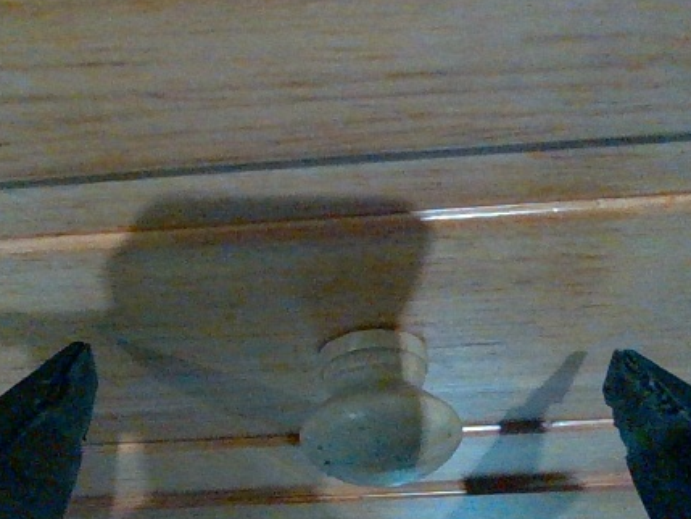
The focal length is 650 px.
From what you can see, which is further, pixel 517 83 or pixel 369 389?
pixel 369 389

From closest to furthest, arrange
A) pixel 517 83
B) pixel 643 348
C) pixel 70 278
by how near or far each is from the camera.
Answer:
pixel 517 83 < pixel 70 278 < pixel 643 348

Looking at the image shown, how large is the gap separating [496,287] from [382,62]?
0.044 meters

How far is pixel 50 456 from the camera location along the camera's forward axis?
0.082 m

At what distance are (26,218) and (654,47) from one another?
0.245 feet

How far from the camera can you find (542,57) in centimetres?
6.6

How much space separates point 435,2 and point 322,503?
0.136 metres

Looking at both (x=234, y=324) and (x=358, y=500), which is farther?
(x=358, y=500)

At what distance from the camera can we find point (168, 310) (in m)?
0.096

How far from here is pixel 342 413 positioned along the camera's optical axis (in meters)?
0.095

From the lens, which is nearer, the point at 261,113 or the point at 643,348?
the point at 261,113

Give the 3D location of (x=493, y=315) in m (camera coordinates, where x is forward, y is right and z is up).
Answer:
(0.103, 0.023, -0.009)

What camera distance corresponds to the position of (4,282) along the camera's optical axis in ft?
0.290

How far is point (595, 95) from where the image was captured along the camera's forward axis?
0.070 m

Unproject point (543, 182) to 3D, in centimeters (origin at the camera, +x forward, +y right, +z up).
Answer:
(8.1, 2.4, 0.9)

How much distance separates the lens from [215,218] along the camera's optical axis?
0.267ft

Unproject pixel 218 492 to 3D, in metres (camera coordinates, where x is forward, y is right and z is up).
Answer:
(0.156, -0.031, -0.056)

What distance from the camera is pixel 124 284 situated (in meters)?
0.090

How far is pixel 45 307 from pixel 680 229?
0.090 meters

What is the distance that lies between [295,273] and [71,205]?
31mm

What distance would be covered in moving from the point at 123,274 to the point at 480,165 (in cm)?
5.0

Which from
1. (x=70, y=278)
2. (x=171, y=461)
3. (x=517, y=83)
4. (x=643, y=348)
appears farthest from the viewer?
(x=171, y=461)

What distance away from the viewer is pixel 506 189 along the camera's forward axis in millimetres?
81
